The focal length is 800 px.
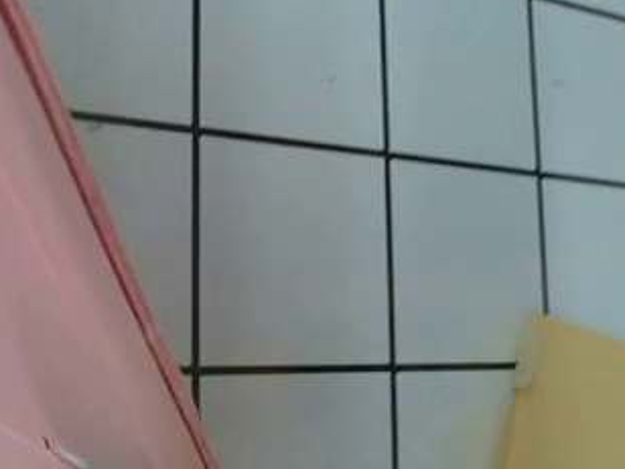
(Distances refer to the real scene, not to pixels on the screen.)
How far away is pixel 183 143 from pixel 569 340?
8.87 inches

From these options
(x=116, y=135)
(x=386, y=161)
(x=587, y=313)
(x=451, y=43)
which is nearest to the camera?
(x=116, y=135)

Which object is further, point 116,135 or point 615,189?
point 615,189

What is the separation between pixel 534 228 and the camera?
0.437 metres

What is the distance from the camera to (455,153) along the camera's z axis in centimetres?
41.3

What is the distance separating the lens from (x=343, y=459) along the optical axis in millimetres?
355

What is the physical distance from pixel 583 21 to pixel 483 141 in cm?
11.2

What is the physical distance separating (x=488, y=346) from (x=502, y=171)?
90 millimetres

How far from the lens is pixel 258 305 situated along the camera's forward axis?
1.118ft

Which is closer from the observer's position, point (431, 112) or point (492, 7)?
point (431, 112)

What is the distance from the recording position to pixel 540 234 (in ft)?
1.442

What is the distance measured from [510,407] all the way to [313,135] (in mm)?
168

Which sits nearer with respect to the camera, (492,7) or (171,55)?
(171,55)

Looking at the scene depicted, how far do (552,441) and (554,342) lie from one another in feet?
0.161

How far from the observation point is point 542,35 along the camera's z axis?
18.10 inches

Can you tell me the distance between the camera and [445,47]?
16.49 inches

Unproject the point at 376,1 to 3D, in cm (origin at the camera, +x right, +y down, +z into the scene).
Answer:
(3.0, -11.3, 39.8)

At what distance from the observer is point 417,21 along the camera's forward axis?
16.17 inches

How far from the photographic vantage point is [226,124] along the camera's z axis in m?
0.343

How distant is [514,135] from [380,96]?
3.40 inches

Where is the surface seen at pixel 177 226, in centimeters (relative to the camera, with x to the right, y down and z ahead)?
(-5.5, -0.3, 32.4)

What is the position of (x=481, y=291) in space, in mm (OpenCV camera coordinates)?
(82, 28, 411)

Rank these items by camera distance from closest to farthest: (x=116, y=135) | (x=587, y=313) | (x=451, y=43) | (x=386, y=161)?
(x=116, y=135), (x=386, y=161), (x=451, y=43), (x=587, y=313)
